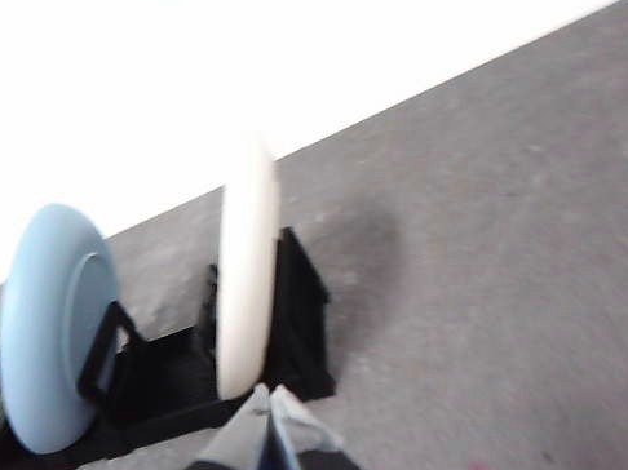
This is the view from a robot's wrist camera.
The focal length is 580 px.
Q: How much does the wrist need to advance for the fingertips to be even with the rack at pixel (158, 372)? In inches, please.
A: That'd be 13.9 inches.
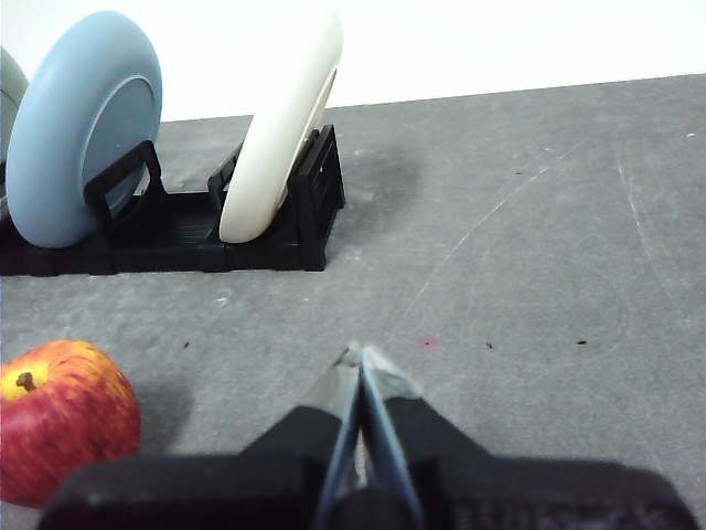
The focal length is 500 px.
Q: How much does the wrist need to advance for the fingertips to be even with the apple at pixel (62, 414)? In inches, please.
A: That'd be 2.3 inches.
